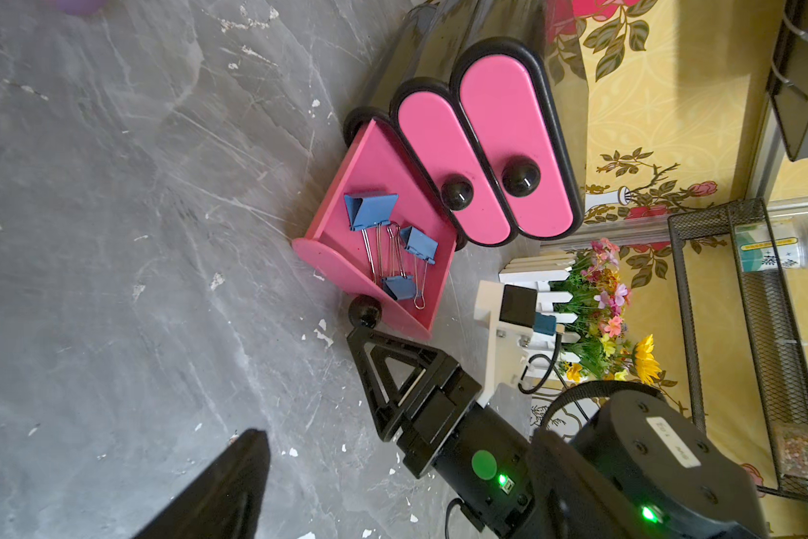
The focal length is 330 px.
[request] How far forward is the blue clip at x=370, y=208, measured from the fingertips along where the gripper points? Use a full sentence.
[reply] The remaining forward travel before the fingers are even with the blue clip at x=370, y=208 is 232 millimeters.
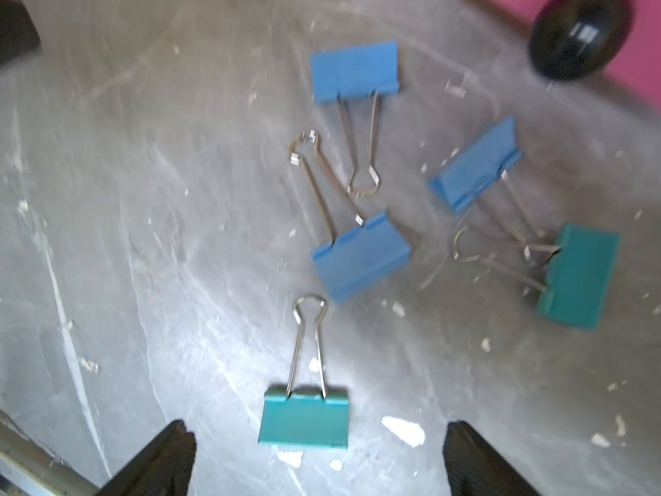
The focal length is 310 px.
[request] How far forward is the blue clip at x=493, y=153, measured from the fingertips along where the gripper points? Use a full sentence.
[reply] The remaining forward travel before the fingers are even with the blue clip at x=493, y=153 is 124 millimeters.
